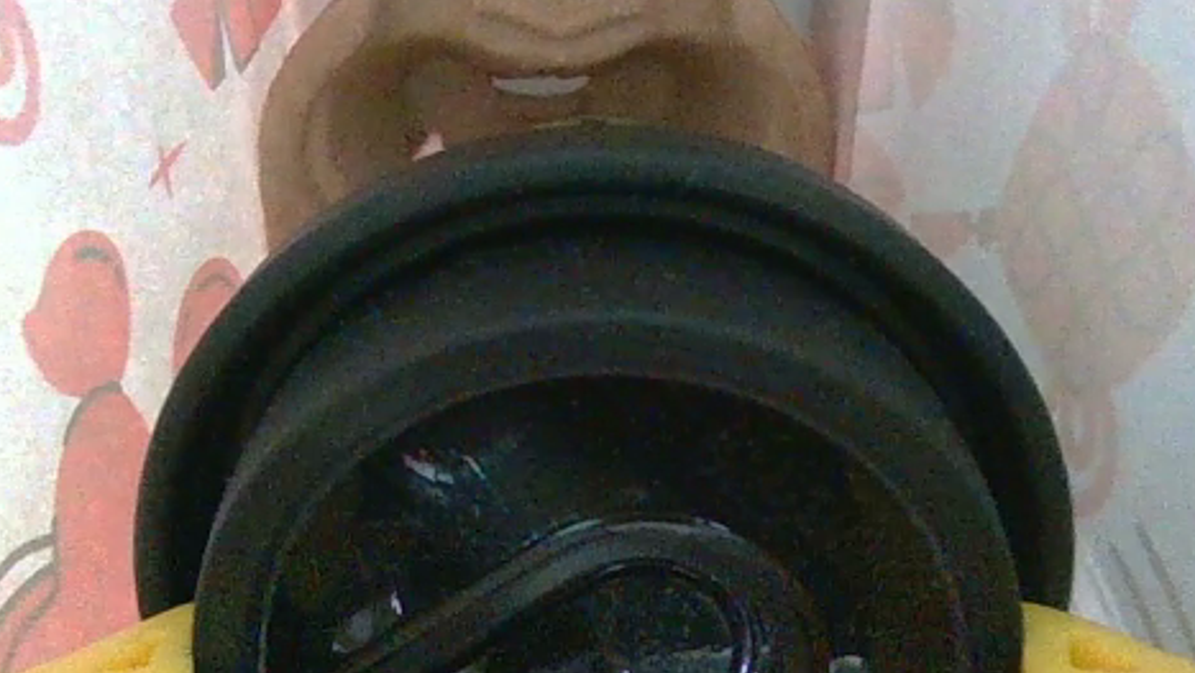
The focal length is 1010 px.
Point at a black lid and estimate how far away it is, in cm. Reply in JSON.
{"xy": [607, 500], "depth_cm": 7.9}
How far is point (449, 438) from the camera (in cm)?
7.7
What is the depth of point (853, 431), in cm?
7.3
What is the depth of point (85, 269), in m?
0.121
